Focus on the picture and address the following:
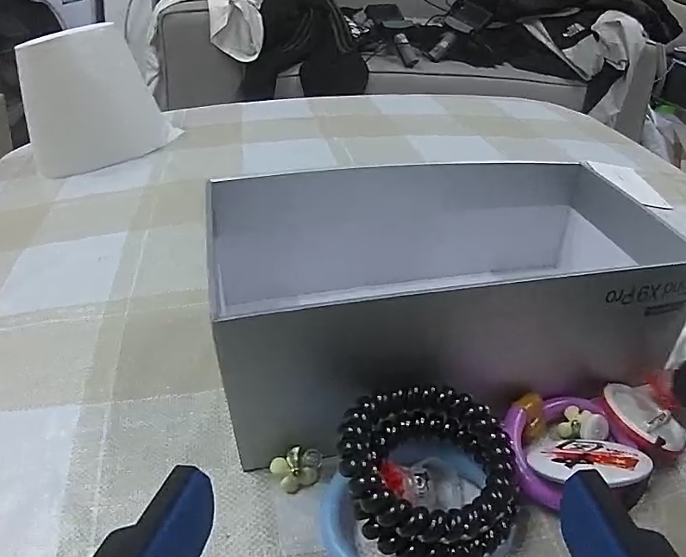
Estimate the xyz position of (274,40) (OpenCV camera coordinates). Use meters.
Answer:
(-0.168, -0.570, 1.175)

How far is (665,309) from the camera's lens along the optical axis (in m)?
0.18

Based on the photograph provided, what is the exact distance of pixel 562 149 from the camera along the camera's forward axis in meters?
0.47

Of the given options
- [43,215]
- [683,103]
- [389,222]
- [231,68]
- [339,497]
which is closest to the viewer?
[339,497]

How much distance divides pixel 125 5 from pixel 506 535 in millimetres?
1414

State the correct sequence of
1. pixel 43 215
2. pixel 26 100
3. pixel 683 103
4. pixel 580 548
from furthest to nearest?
1. pixel 683 103
2. pixel 26 100
3. pixel 43 215
4. pixel 580 548

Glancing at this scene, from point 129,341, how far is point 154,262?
6.8 cm

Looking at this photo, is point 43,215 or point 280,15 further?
point 280,15

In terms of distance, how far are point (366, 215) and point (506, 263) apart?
85 millimetres

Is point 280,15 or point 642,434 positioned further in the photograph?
point 280,15

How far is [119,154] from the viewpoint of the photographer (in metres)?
0.41

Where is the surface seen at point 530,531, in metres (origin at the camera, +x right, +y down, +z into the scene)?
(0.059, 0.079, 0.147)

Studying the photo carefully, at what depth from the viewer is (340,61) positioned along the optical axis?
1.18 meters

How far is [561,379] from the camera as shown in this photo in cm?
18.3

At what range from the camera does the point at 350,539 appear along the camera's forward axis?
5.59 inches

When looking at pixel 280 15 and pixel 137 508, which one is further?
pixel 280 15

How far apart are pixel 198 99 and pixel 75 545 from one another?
112.3cm

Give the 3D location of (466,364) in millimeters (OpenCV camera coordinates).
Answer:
(40, 28, 169)

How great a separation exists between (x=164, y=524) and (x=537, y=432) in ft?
0.45

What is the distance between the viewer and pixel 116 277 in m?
0.27

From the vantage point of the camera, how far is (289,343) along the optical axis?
146 mm

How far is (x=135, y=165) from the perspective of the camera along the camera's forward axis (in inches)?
16.18

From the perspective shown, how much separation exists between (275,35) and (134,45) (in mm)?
375
